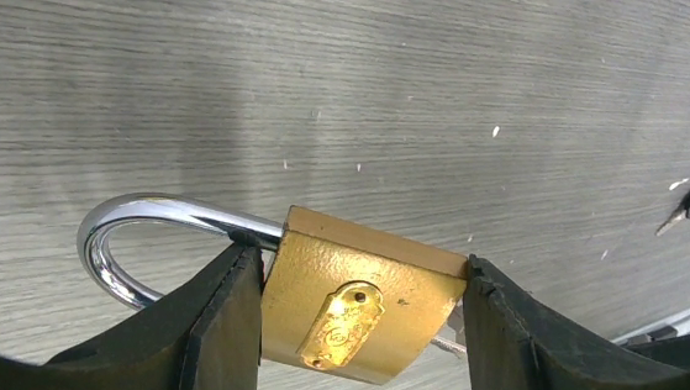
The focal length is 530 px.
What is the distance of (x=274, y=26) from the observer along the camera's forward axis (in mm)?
183

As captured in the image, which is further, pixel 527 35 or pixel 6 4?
pixel 527 35

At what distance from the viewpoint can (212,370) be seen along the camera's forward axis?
3.53 inches

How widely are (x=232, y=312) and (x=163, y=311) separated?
1.3cm

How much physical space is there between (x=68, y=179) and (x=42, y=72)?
0.110 ft

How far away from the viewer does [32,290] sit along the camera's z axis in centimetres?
18.0

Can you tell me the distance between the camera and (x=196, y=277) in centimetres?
11.9

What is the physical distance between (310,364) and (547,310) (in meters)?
0.084

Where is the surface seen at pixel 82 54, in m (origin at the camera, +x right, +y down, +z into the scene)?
(-0.075, -0.040, 0.158)

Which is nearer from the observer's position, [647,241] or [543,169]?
[543,169]

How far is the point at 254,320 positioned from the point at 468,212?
0.588 feet

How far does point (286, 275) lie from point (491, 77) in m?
0.158

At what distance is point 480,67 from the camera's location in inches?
9.46

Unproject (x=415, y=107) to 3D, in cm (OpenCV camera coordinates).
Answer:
(3.1, -3.8, 23.1)

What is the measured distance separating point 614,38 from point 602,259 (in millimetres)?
178

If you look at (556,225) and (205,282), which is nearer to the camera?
(205,282)

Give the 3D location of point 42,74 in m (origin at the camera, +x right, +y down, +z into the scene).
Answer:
(-0.084, -0.034, 0.156)

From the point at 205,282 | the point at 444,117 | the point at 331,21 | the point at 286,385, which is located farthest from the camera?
the point at 286,385

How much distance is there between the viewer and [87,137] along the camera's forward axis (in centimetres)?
16.9

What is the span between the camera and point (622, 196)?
36.2 cm

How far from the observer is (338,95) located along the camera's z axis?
20.9 cm

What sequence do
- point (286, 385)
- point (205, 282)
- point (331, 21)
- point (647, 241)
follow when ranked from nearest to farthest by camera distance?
point (205, 282) → point (331, 21) → point (286, 385) → point (647, 241)

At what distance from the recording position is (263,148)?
202mm
